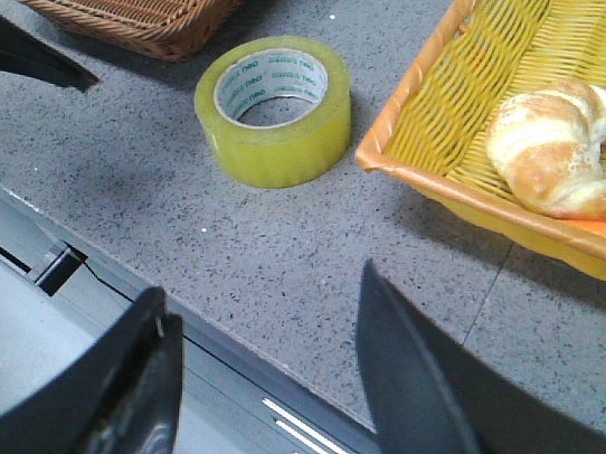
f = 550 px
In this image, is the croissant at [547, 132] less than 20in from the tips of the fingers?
Yes
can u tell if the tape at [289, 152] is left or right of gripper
Right
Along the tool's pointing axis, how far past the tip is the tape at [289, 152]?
24.9cm
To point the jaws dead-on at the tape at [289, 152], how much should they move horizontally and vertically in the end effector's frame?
Right: 1.8cm, then down: 4.5cm
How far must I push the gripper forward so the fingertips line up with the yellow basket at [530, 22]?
34.2cm
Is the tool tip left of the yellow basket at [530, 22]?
Yes
